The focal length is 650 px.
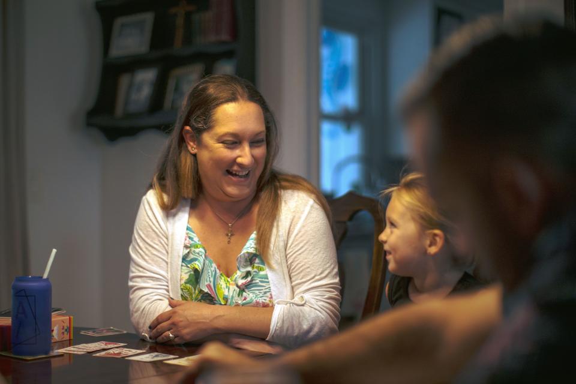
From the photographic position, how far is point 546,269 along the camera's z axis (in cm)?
45

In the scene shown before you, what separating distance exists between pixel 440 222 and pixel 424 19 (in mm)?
3972

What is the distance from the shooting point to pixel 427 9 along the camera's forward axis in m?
5.19

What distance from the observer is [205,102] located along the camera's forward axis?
1881 mm

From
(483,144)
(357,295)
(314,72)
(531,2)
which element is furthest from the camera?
(357,295)

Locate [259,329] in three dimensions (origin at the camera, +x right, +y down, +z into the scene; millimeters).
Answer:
(-67, 323, 1521)

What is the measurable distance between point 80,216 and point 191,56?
1118 millimetres

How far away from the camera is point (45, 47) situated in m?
3.38

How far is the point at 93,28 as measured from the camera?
3.63m

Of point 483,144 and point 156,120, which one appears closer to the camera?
point 483,144

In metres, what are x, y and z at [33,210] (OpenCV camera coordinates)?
(-1.31, 0.10, 3.32)

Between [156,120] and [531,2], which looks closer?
[531,2]

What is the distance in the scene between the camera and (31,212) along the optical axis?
331 cm

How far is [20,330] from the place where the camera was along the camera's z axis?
1291 millimetres

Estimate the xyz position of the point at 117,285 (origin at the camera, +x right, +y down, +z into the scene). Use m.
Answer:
(-0.95, 0.52, 3.60)

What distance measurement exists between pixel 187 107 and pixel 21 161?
63.7 inches

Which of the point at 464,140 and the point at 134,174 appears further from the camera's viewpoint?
the point at 134,174

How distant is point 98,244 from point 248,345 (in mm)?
2380

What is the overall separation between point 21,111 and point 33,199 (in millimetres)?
453

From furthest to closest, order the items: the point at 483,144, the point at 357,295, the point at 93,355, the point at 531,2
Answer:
the point at 357,295
the point at 531,2
the point at 93,355
the point at 483,144

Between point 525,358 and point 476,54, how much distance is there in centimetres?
22

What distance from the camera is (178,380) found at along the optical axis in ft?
2.51

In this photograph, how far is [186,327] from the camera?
148 cm
